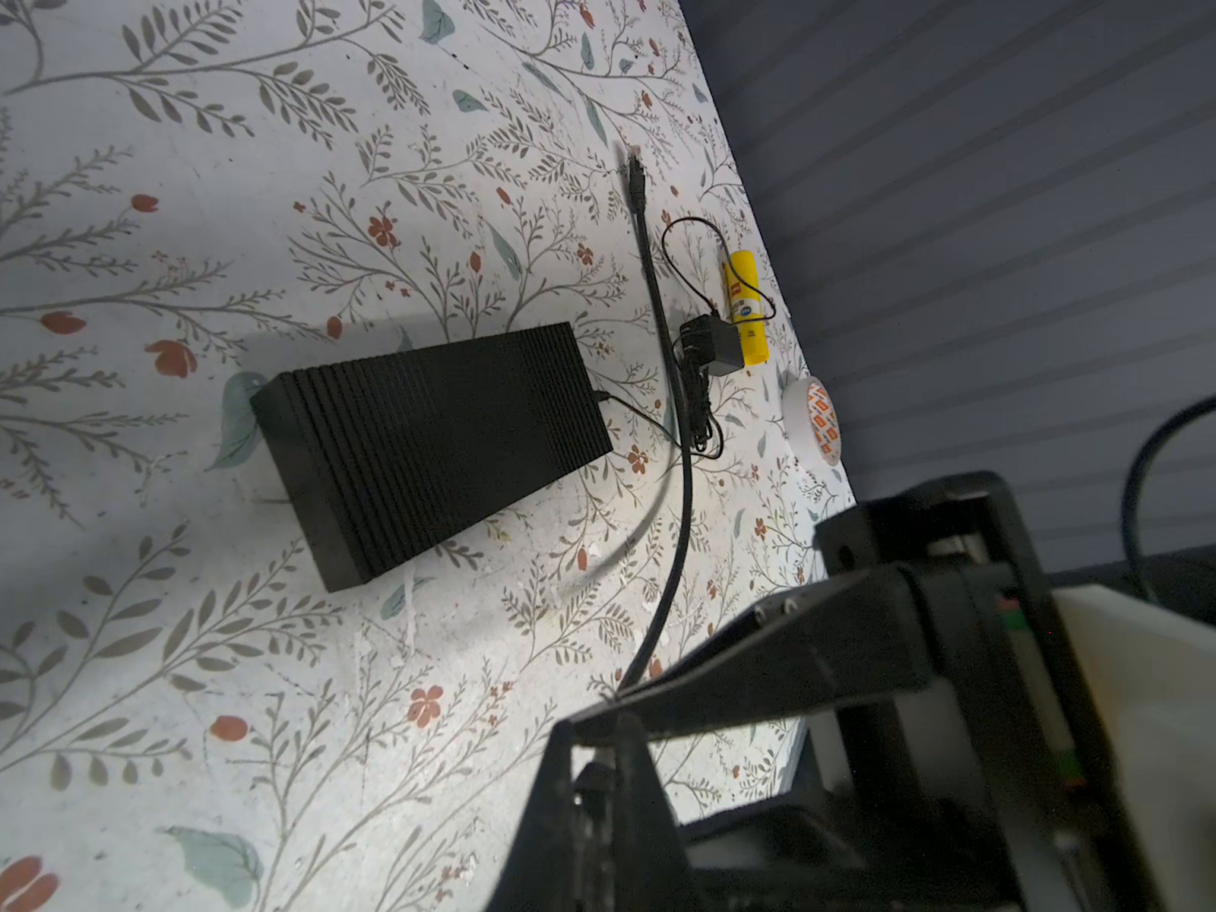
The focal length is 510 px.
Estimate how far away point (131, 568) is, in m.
0.141
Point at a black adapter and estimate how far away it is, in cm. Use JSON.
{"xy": [707, 337], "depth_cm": 37.9}
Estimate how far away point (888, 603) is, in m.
0.098
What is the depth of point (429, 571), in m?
0.206
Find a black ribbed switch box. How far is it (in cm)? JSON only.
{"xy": [413, 441], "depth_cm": 18.3}
